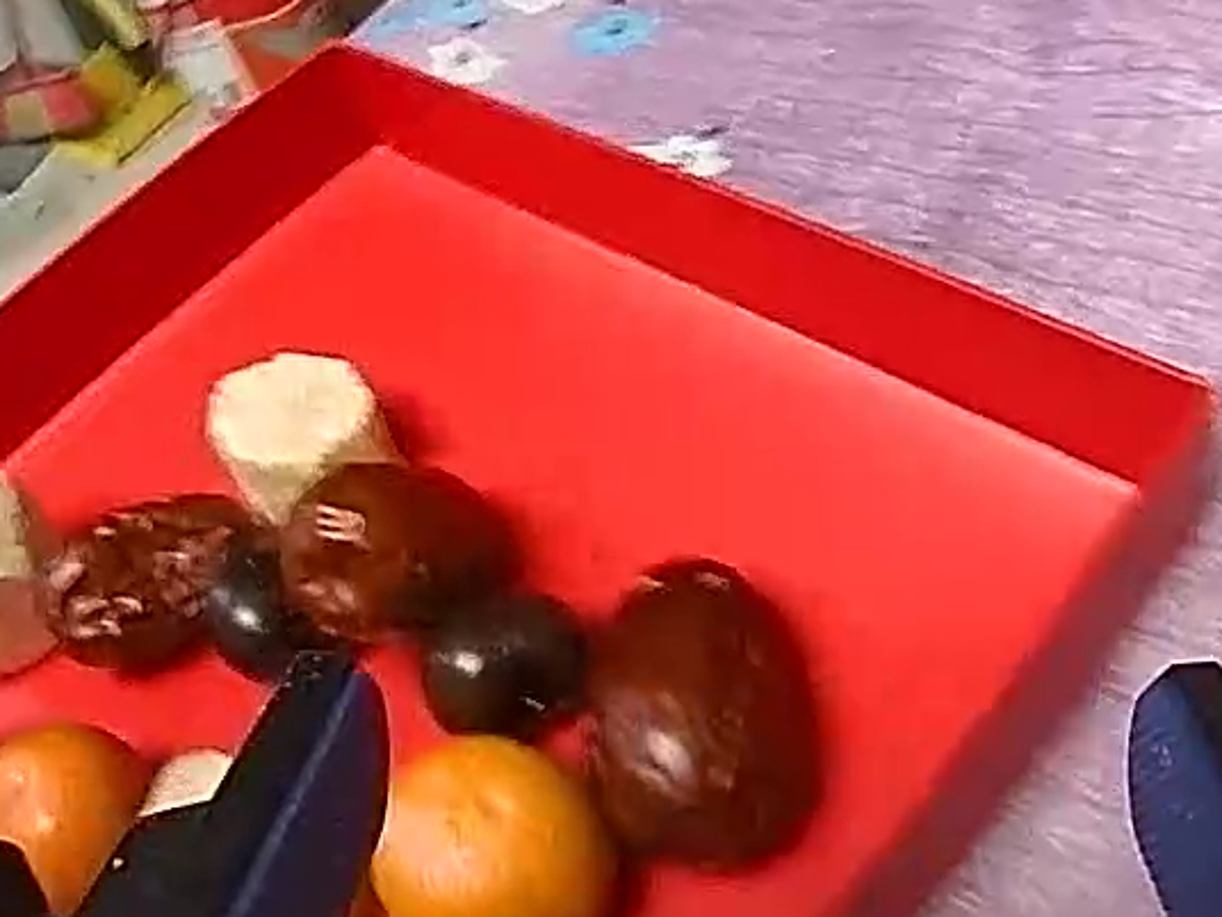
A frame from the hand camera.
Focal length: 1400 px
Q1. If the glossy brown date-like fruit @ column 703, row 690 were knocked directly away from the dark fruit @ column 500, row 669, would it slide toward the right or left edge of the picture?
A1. right

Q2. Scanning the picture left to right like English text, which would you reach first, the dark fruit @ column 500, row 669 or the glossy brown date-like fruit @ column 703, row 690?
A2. the dark fruit

